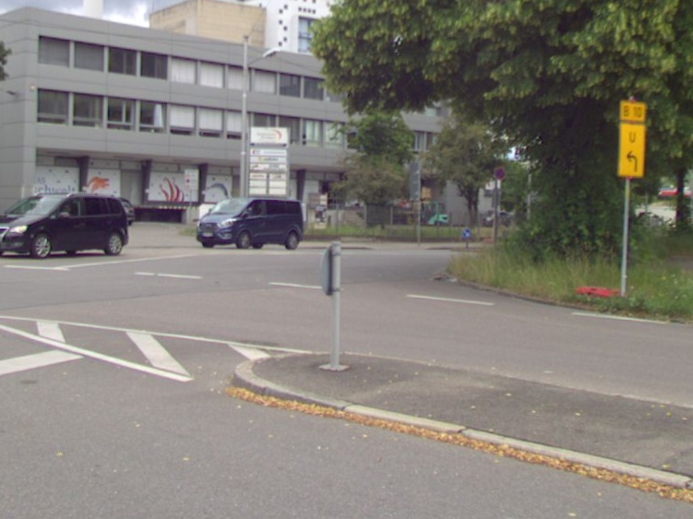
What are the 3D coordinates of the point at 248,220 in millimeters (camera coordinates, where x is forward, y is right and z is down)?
(34378, -3710, -1430)

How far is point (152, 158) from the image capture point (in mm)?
59189

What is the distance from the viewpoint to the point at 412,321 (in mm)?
12764

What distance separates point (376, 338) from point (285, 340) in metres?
1.05

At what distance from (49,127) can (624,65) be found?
4381cm

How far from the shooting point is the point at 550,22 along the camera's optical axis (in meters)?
17.3

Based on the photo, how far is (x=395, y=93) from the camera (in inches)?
887

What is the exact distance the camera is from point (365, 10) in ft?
63.6

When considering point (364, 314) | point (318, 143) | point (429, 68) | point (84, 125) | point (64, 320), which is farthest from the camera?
point (318, 143)

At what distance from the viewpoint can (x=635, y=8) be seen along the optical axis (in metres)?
16.1

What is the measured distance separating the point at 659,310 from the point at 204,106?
1979 inches

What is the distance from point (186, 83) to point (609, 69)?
4811 cm

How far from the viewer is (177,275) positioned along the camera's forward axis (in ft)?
62.9

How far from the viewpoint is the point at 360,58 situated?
1976 centimetres

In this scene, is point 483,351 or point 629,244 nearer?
point 483,351

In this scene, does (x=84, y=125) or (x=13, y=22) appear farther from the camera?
(x=84, y=125)

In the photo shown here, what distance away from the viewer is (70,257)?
2404 centimetres

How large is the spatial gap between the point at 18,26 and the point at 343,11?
39.1 metres

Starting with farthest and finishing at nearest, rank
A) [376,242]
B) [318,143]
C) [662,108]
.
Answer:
[318,143] > [376,242] > [662,108]

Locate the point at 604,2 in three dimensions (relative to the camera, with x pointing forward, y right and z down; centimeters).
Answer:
(1664, 455, -445)

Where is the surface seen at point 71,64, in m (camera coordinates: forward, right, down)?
(54.65, -16.96, -11.63)

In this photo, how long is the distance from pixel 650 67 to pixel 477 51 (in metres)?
4.32

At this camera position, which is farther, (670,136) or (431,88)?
(431,88)
